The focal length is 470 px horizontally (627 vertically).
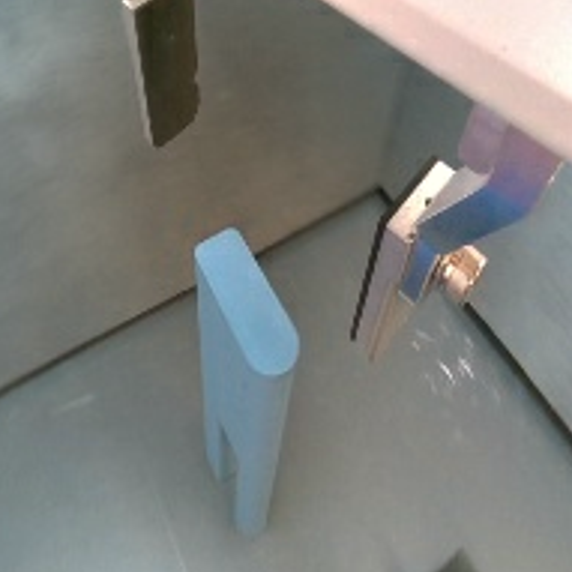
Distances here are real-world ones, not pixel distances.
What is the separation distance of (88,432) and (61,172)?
0.428 ft

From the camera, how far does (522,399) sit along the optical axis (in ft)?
1.13

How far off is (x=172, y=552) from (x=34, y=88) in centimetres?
23.3

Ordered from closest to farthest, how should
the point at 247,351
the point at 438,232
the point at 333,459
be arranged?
the point at 438,232, the point at 247,351, the point at 333,459

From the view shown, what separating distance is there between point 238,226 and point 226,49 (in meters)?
0.10

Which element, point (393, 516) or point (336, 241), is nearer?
point (393, 516)

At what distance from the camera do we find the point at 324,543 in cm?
28.1

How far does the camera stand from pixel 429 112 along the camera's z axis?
401 mm

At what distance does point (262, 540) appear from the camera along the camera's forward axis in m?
0.28

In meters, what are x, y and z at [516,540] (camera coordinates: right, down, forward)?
(0.141, 0.117, 0.296)

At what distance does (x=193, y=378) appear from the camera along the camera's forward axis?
1.055 feet

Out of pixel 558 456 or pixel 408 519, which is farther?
pixel 558 456

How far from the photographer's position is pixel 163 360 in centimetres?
32.5

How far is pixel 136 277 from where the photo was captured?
12.87 inches

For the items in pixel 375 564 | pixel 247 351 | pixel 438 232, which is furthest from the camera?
pixel 375 564

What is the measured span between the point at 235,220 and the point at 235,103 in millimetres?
65

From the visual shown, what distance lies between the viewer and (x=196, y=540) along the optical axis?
27.2 centimetres

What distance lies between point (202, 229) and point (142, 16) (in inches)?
8.86

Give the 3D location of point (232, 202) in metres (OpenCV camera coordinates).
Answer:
(-0.041, -0.048, 0.355)

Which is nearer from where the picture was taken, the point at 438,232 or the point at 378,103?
the point at 438,232

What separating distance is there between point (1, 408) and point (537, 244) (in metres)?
0.38

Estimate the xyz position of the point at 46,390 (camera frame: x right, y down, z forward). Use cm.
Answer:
(-16.4, 5.4, 30.3)

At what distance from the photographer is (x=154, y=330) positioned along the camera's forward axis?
0.34 meters
